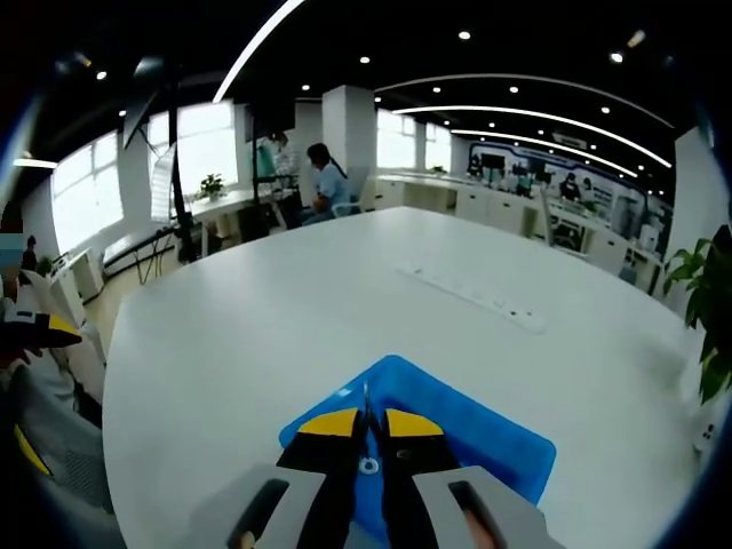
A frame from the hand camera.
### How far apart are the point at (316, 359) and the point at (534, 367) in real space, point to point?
Approximately 27.5 centimetres.

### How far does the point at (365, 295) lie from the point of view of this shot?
Approximately 39.6 centimetres.

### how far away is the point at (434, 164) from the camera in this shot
Approximately 559.8 centimetres.

